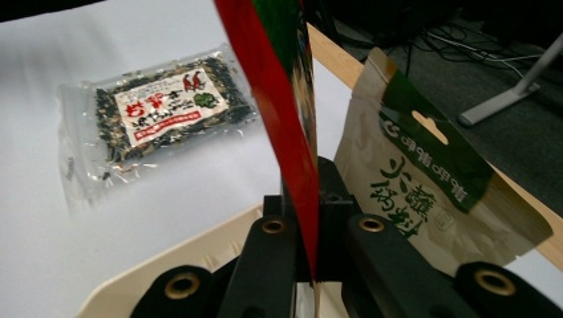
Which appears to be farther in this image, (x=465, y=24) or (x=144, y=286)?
(x=465, y=24)

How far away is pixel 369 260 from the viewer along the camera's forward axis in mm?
60

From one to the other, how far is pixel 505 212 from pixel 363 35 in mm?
1745

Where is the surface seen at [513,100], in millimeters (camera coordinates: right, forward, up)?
(1081, 1334, 276)

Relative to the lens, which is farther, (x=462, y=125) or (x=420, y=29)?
(x=420, y=29)

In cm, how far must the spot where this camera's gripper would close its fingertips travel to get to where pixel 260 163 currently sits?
21.8

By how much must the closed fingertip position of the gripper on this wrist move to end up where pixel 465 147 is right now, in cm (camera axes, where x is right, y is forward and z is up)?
(7.7, 2.1, 1.2)

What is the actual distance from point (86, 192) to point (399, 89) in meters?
0.311

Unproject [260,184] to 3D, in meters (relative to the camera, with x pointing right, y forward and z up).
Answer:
(-0.022, 0.312, -0.028)

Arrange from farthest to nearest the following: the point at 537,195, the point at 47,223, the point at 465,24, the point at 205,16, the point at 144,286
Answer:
1. the point at 465,24
2. the point at 537,195
3. the point at 205,16
4. the point at 47,223
5. the point at 144,286

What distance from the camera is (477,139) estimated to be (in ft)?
4.042

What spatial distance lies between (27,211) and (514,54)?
7.034 feet

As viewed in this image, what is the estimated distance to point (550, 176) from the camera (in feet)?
3.694

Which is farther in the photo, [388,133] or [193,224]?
[193,224]

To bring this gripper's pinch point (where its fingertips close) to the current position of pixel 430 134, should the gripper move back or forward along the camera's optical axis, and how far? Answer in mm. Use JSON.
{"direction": "forward", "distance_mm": 39}

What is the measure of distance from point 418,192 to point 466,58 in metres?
1.775

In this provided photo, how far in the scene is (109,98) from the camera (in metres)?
0.370

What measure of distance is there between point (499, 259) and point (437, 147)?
6.1 centimetres

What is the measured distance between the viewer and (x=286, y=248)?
2.52 inches

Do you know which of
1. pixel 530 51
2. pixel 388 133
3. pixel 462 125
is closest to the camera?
pixel 388 133

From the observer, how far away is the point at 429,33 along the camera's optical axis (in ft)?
5.545

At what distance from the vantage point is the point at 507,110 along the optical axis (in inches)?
52.47

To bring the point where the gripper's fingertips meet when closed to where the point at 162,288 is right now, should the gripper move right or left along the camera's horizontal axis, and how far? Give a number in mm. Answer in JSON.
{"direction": "left", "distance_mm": 32}

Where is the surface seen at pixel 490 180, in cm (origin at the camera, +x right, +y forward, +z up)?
(9.2, 12.6, -1.0)

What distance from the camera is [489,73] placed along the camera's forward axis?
150.4 cm

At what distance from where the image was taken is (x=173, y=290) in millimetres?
55

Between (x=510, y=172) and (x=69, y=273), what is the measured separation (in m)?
1.409
